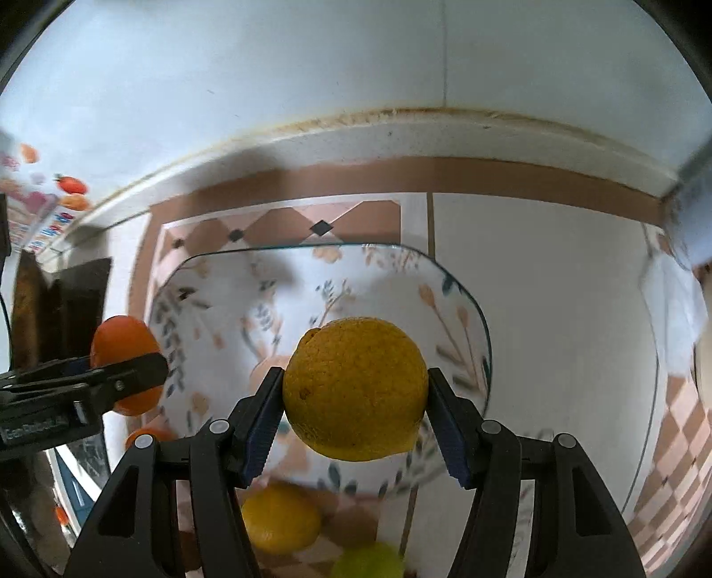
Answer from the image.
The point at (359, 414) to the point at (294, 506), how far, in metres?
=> That's roughly 0.128 m.
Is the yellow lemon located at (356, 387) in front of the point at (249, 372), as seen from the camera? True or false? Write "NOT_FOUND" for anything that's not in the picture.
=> True
